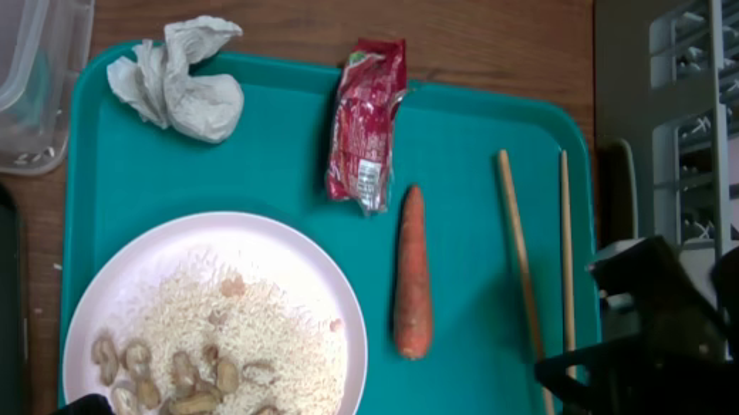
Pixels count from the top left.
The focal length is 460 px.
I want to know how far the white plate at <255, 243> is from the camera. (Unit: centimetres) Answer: ~31.0cm
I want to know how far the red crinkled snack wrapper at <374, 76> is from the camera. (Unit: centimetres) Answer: ~33.5cm
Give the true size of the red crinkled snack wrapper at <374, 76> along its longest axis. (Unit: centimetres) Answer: ~11.7cm
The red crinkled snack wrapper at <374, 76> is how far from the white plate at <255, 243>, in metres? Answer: ~0.150m
